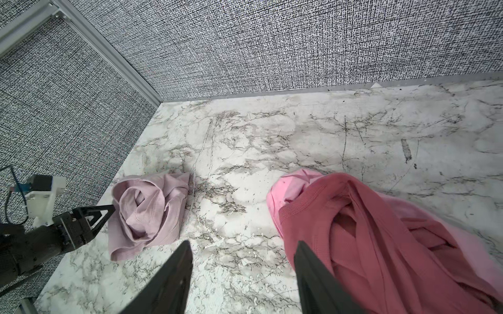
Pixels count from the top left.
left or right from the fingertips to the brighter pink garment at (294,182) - Right.
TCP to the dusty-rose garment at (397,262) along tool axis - 42 mm.
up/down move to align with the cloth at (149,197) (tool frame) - 178 mm down.
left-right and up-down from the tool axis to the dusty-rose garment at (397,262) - 147 mm right / 76 mm down.
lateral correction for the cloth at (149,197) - 209 mm left.
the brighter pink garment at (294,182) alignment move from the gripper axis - 92 mm right / 102 mm down.
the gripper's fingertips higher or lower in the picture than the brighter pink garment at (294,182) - Lower.
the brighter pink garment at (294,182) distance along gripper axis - 196 mm.
